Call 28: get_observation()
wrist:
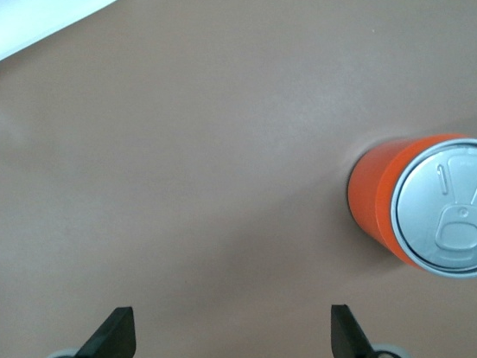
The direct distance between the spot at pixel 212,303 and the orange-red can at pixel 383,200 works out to 38 centimeters.
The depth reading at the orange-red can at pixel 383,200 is 41 centimeters.
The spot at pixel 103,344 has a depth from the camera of 12 centimeters.
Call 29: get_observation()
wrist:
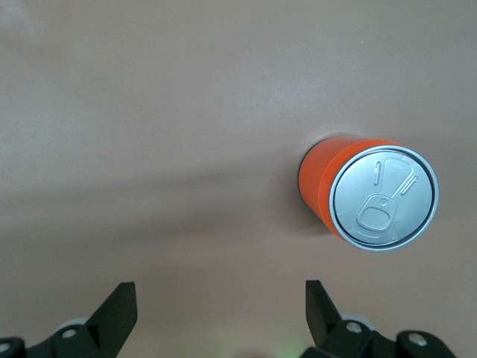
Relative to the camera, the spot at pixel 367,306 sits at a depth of 68 centimeters.
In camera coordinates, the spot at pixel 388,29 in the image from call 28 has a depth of 56 centimeters.
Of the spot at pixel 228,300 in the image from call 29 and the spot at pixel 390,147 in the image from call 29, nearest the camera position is the spot at pixel 390,147 in the image from call 29.
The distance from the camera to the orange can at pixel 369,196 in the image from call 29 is 43 centimeters.
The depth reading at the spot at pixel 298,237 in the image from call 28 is 60 centimeters.
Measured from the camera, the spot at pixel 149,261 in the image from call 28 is 64 centimeters away.
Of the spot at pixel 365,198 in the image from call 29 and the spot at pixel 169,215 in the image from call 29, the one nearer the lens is the spot at pixel 365,198 in the image from call 29.
